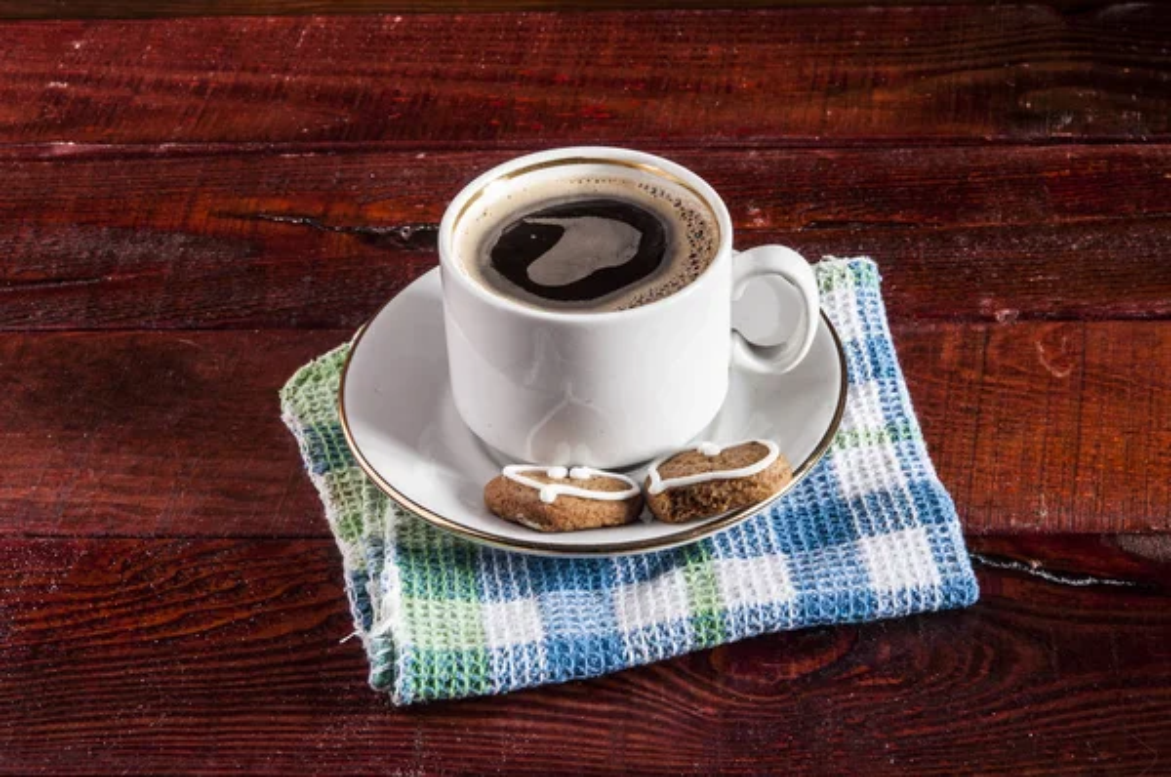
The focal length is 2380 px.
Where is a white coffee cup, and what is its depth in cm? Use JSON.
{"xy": [611, 350], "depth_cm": 64.3}
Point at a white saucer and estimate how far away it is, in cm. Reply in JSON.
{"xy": [461, 465], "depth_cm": 68.0}
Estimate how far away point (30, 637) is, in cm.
66.4
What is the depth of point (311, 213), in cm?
84.6
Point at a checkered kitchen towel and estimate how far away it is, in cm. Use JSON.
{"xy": [662, 594], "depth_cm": 65.7}
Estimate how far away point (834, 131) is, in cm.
88.5
